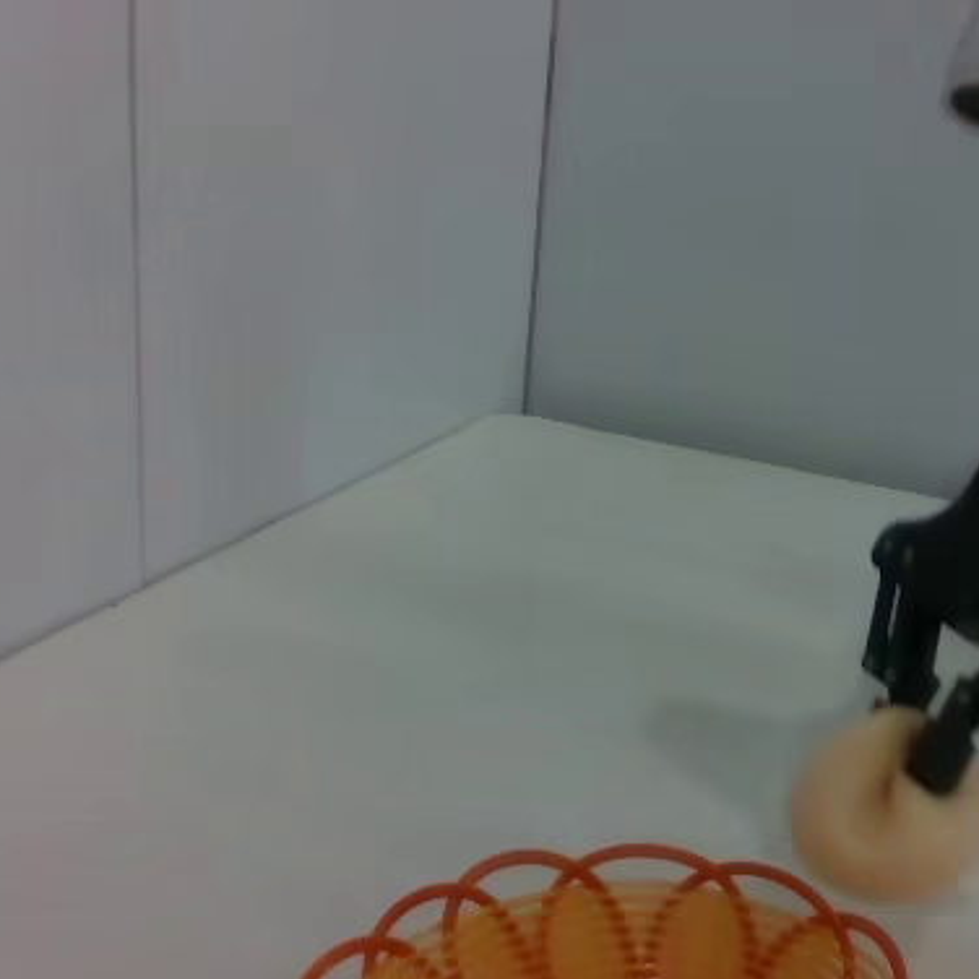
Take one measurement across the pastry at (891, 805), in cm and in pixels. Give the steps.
Actual size ≈ 6.0 cm
Endpoints: (891, 709), (891, 904)
Size in the image = 904 - 709 = 195 px
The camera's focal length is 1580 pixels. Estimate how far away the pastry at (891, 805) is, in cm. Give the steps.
Distance = focal length * actual size / size in the image = 1580 * 6.0 / 195 = 48.6 cm
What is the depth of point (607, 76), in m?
0.905
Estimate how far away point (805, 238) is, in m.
0.900
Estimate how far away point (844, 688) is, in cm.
65.9
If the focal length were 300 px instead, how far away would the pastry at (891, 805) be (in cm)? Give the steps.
Distance = focal length * actual size / size in the image = 300 * 6.0 / 195 = 9.2 cm
